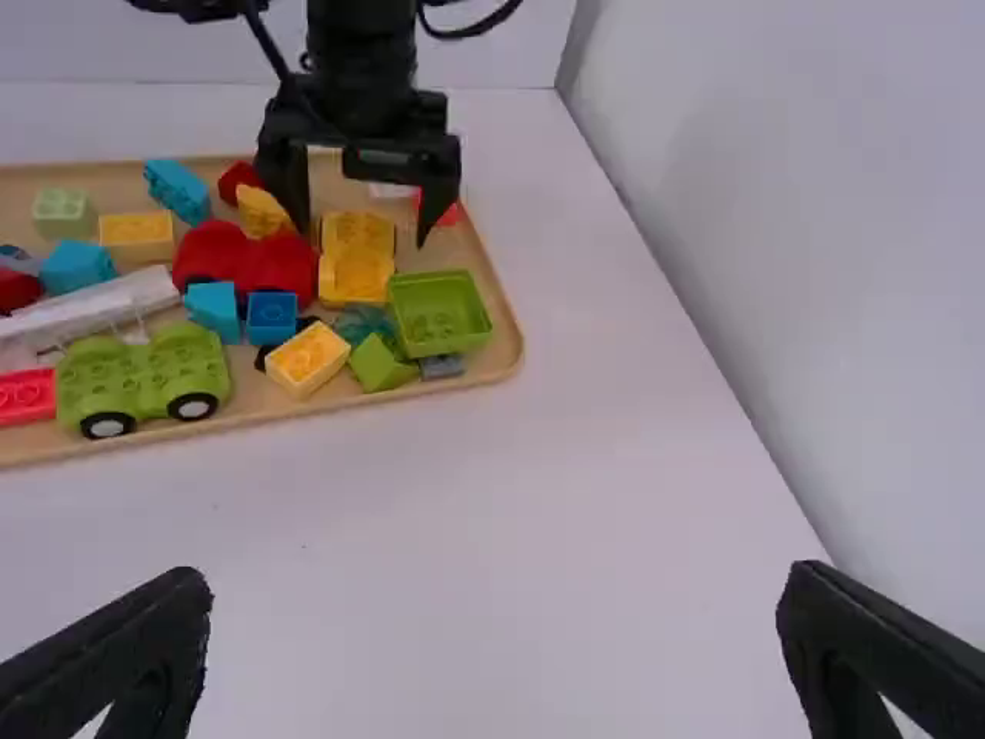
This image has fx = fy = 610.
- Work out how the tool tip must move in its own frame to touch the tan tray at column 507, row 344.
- 0.007 meters to the right, 0.112 meters down, 0.369 meters forward
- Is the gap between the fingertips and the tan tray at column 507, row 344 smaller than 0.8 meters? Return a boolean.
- true
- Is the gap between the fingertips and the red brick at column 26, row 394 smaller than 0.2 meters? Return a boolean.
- false
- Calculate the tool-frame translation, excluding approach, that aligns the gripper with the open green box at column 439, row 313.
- 0.043 meters to the left, 0.079 meters down
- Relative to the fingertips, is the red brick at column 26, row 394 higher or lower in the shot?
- higher
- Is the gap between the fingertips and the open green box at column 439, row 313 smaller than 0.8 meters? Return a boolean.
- true
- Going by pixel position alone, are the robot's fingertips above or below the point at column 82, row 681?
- above
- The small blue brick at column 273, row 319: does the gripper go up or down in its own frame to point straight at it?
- down
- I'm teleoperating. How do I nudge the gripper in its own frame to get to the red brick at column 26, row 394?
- 0.286 meters to the left, 0.096 meters down, 0.250 meters forward
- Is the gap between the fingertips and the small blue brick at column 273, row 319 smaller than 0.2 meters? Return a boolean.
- false
